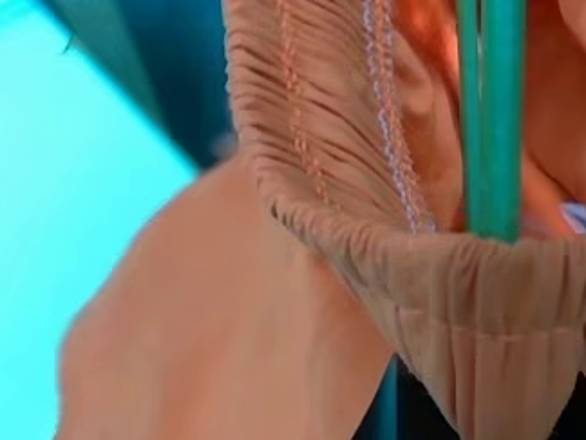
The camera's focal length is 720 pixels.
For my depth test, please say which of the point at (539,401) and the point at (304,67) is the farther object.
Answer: the point at (304,67)
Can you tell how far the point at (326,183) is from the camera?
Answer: 0.088 metres
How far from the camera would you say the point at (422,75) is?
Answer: 0.111 metres
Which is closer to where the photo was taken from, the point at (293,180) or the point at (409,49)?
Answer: the point at (293,180)
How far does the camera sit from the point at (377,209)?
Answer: 0.090 metres
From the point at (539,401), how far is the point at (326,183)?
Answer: 0.040 metres
